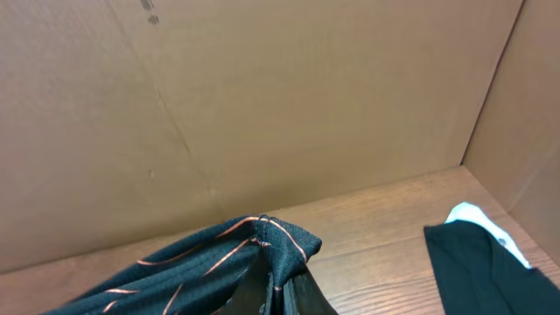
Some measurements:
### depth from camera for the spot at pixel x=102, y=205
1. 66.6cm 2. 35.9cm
1

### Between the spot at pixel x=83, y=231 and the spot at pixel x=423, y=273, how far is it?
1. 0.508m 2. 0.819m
2

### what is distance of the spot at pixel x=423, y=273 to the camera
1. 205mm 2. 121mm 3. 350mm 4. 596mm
4

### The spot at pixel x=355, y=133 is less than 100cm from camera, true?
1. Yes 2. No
1

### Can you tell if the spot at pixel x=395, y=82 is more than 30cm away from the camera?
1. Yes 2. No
1

